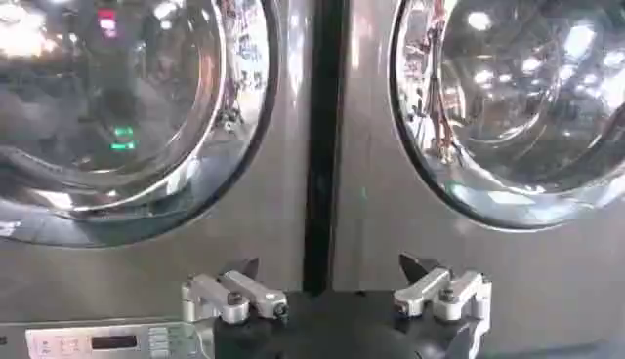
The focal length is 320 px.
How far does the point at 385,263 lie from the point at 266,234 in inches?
8.49

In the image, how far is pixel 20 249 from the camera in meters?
0.49

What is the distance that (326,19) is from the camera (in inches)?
19.45

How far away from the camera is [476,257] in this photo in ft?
1.96

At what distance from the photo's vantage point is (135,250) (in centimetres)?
52.0

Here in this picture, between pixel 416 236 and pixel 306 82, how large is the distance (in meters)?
0.32

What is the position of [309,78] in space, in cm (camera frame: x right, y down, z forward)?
(-1.2, -16.9, 50.9)

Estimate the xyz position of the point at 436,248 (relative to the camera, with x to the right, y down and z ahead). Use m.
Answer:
(0.216, 0.112, 0.582)

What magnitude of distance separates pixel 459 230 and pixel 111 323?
62.0cm

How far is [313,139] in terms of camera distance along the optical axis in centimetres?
53.4

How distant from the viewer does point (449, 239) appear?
1.913ft

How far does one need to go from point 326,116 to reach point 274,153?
0.10m

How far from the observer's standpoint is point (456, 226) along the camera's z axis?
581 mm

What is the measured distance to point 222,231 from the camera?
0.54 metres

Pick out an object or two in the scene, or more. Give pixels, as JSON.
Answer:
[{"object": "dryer door", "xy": [117, 107]}]
